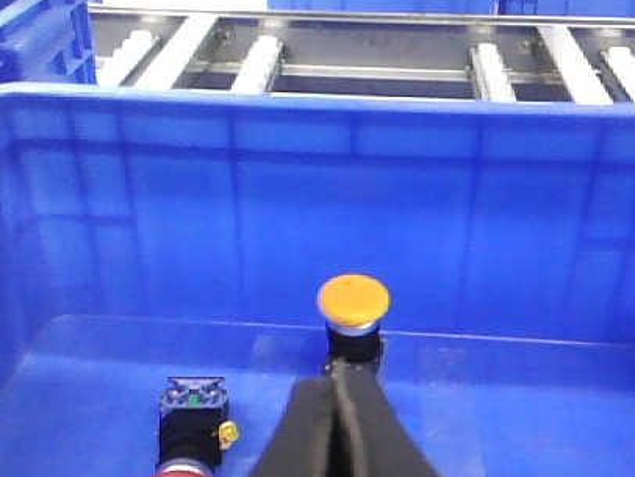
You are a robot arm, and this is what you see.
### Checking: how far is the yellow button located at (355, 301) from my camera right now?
That's 15.6 inches.

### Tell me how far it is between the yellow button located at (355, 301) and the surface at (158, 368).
About 5.4 inches, straight-line.

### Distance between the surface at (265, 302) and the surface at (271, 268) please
I'd say 1.0 inches.

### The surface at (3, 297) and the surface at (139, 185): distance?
Roughly 4.0 inches.

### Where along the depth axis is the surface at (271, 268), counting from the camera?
I'd estimate 18.5 inches.

